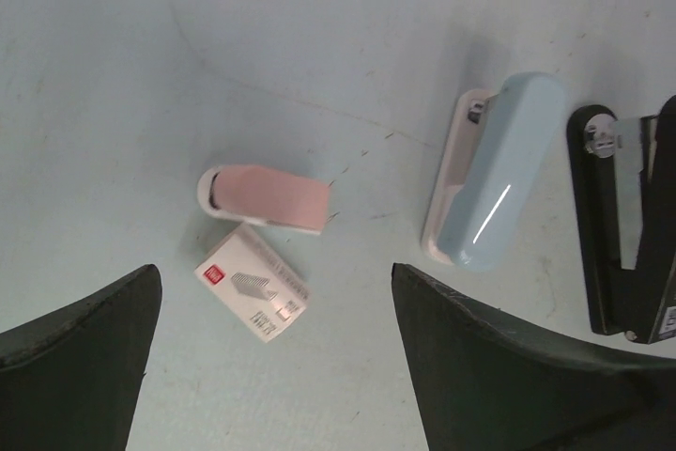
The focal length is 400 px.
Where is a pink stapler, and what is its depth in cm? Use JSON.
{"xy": [253, 194], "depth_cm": 16.7}
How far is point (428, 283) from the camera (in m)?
0.12
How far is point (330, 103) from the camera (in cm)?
22.8
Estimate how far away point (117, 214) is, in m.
0.20
